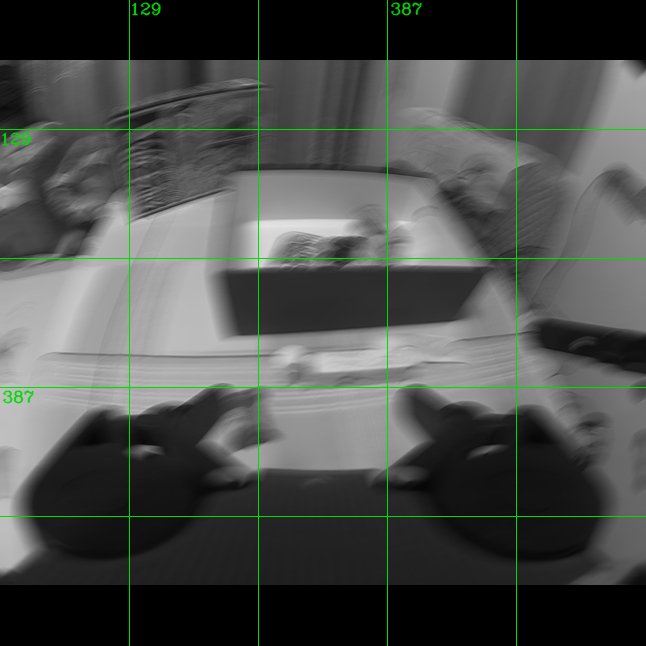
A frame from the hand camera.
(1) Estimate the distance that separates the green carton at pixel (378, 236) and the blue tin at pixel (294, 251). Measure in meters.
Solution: 0.130
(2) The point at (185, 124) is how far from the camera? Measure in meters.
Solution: 0.412
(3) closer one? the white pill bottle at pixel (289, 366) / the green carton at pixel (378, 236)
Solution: white pill bottle
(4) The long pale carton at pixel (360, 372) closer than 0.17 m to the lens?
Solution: No
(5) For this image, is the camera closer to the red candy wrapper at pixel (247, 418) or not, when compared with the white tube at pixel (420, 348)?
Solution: Yes
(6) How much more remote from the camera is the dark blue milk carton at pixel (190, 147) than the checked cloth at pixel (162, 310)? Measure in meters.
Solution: 0.063
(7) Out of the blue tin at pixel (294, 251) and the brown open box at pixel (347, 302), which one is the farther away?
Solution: blue tin
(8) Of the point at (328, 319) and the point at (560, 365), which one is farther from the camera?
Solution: point at (560, 365)
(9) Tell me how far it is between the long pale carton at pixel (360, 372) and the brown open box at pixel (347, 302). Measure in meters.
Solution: 0.083
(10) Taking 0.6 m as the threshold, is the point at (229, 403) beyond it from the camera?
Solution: No
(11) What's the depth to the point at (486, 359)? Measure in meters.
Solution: 0.404
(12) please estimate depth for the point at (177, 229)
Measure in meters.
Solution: 0.494
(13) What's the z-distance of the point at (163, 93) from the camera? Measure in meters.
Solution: 0.390
